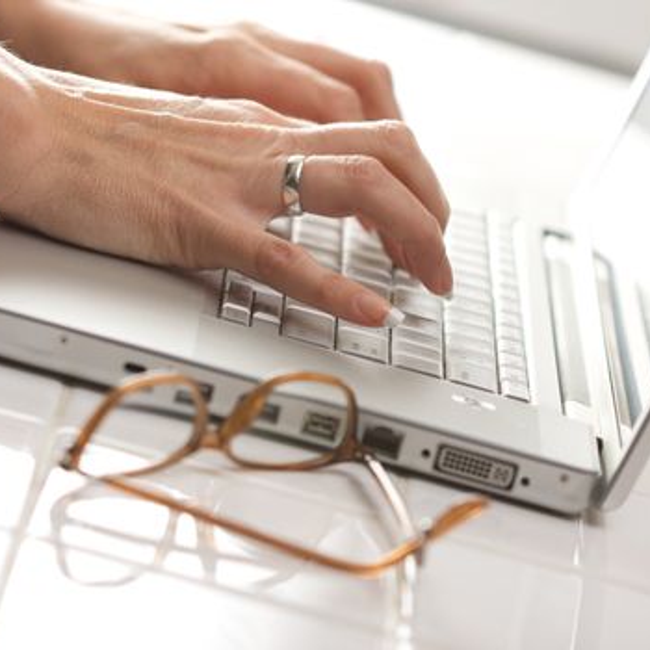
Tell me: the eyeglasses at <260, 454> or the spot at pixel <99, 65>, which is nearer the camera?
Closer: the eyeglasses at <260, 454>
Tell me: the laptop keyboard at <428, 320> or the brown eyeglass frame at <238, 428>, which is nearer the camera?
Closer: the brown eyeglass frame
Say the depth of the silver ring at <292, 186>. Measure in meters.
Estimated at 0.746 m.
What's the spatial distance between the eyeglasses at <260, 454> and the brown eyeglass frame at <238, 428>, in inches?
Approximately 1.1 in.
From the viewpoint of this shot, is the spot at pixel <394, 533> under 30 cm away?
No
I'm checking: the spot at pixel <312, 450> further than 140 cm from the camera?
No
